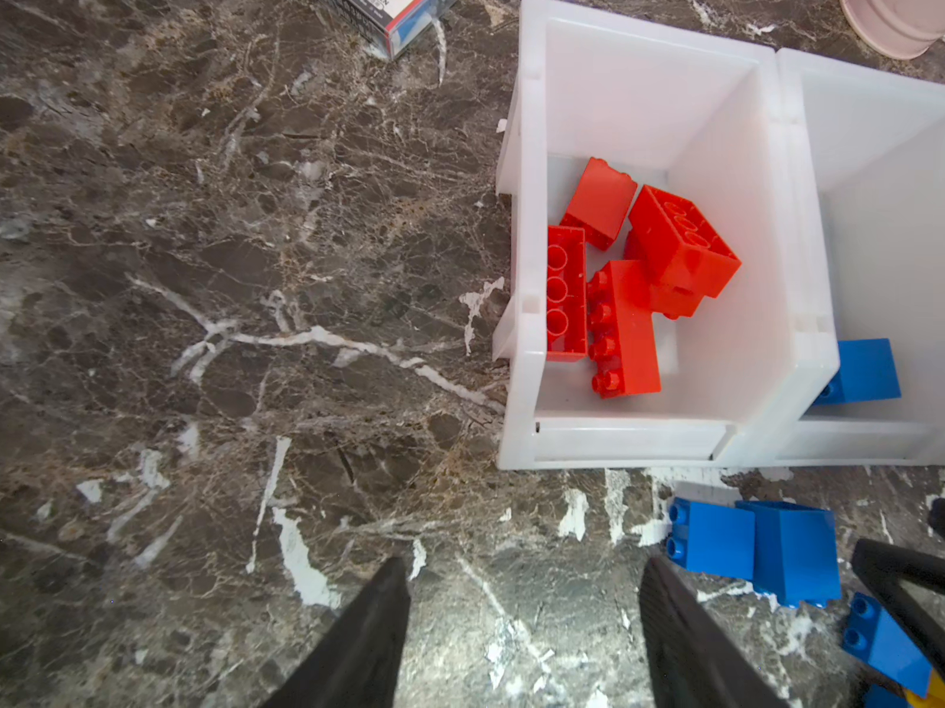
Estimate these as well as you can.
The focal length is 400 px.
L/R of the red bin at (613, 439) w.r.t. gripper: right
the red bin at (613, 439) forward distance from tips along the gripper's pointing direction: 80 mm
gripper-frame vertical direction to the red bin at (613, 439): down
